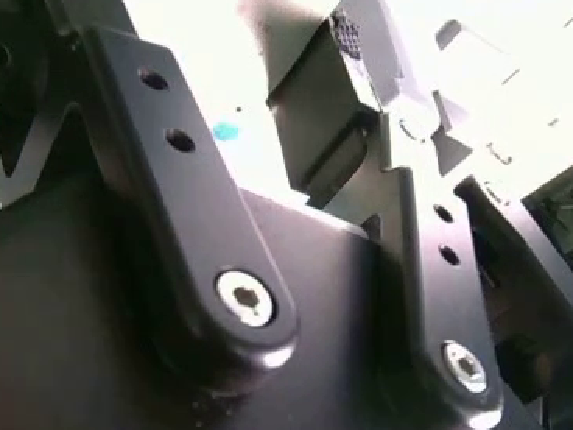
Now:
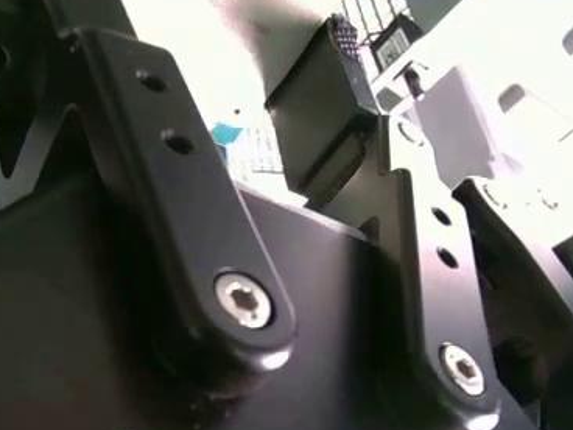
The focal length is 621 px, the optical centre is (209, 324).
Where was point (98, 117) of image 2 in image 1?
on the gripper
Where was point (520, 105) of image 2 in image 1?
[457, 39]
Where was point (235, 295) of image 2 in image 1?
moved
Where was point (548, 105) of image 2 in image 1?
[486, 39]
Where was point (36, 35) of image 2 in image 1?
on the gripper
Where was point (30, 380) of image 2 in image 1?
on the gripper
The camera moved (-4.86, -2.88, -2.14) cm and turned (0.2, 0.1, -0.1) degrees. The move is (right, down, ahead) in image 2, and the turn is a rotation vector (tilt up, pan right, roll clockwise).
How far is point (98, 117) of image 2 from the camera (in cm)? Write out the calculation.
Match in image 1: it moves with the camera, so can't triangulate
Depth: about 8.9 cm
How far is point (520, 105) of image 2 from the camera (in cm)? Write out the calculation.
Match in image 1: (457, 39)
Lens distortion: small
Without the rotation = (457, 39) rotated by (-0.2, -0.1, 0.1) degrees = (456, 42)
Shift in x = 456 - 520 = -64 px
Pixels from centre = 456 - 209 = 247 px
Depth = (focal length * move right - pixels from centre * move ahead) / shift = (621 * (-4.86) - 247 * (-2.14)) / (-64) = (-3018.06 - (-528.58)) / (-64) = -2489.48 / (-64) = 38.9 cm
